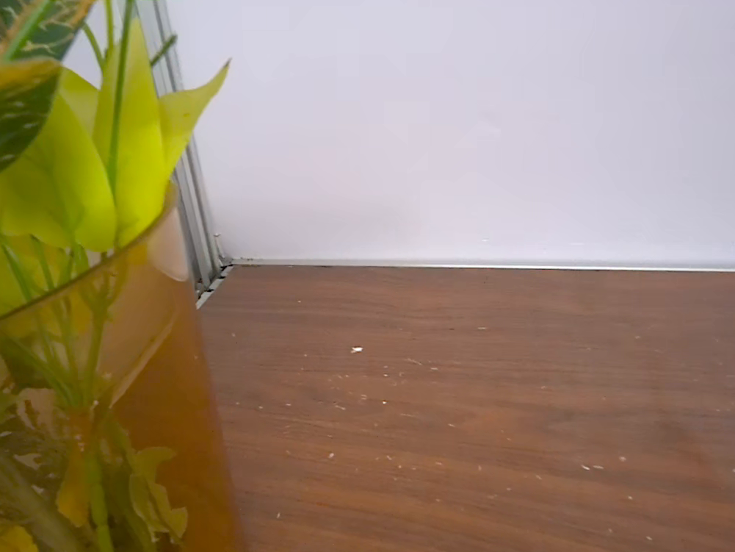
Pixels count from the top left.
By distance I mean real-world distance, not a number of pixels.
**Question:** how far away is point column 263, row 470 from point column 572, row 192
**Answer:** 0.361 m

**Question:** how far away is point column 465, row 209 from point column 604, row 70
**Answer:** 0.140 m

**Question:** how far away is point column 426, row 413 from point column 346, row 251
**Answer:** 0.261 m

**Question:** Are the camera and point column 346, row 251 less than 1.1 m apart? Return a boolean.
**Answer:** true

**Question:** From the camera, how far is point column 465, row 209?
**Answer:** 0.506 m

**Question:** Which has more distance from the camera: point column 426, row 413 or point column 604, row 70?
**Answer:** point column 604, row 70

